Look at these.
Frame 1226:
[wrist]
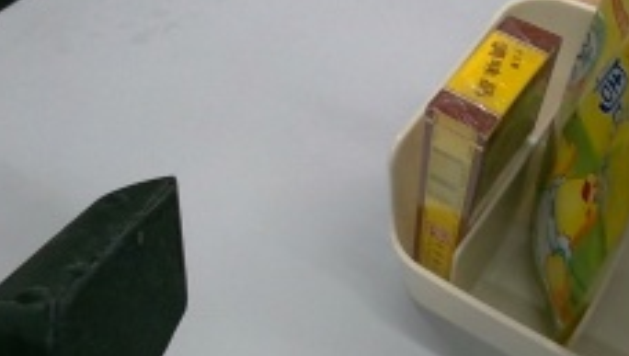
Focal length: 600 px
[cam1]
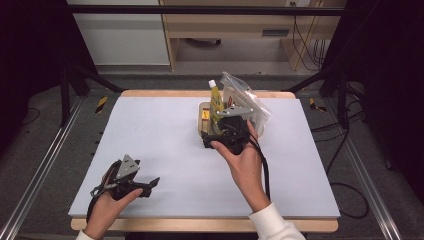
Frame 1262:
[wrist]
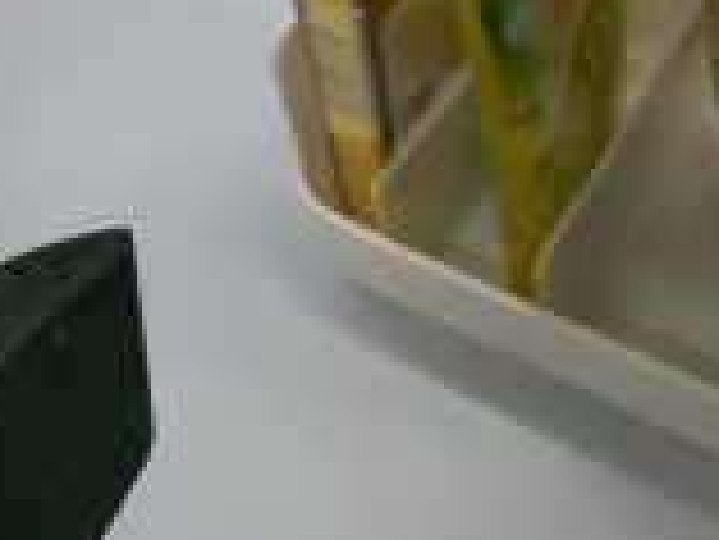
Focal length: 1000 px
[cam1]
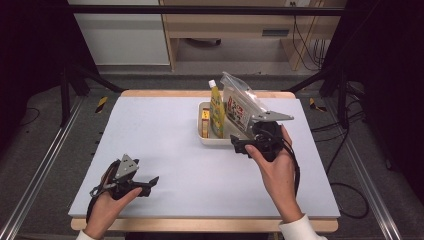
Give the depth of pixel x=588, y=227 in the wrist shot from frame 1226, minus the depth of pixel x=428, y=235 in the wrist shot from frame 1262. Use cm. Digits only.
-11.5
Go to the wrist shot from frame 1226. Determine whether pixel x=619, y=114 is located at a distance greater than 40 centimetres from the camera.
Nope.
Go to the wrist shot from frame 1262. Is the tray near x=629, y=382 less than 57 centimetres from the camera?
Yep.
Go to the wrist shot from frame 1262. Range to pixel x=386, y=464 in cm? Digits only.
29.8
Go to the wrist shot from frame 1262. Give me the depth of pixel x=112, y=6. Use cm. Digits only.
43.8
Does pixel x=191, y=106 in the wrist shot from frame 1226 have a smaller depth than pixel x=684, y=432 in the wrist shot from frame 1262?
Nope.
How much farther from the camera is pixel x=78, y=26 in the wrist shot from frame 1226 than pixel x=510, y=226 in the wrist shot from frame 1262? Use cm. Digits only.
21.1
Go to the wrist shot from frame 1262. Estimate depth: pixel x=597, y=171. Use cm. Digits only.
26.8
